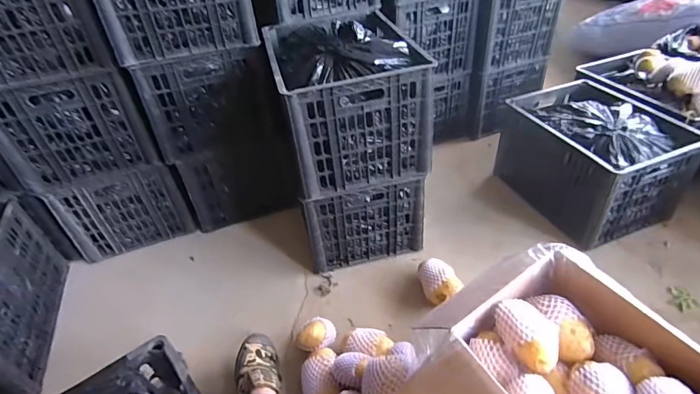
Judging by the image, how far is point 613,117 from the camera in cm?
112.5

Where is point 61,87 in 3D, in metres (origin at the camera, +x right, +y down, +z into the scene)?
(-0.677, -0.254, 0.987)

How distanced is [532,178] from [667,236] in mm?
406

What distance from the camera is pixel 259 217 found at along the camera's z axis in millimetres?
1365

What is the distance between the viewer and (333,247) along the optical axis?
112.5cm

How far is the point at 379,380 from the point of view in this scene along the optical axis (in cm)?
73.4

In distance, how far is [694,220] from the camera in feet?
3.743

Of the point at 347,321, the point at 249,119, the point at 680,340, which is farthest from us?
the point at 249,119

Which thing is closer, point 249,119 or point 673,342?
point 673,342

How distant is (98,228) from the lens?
1.208m

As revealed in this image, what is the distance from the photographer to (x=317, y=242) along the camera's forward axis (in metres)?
1.104

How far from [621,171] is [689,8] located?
112.5cm

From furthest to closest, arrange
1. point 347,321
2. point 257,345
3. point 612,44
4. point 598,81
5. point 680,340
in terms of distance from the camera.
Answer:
point 612,44 > point 598,81 > point 347,321 > point 257,345 > point 680,340

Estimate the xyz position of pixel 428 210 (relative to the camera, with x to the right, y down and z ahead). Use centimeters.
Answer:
(26.1, 4.7, 132.3)

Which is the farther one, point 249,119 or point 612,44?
point 612,44

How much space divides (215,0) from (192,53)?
0.452ft

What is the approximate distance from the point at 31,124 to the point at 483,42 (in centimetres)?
132.7

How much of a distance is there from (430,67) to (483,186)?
0.612 m

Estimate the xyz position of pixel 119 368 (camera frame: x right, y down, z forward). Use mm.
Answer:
(-393, 294, 688)

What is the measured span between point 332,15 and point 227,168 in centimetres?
55.0

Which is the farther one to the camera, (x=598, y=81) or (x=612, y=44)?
(x=612, y=44)

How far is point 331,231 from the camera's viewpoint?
3.574 feet

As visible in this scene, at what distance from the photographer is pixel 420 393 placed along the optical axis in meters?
0.613
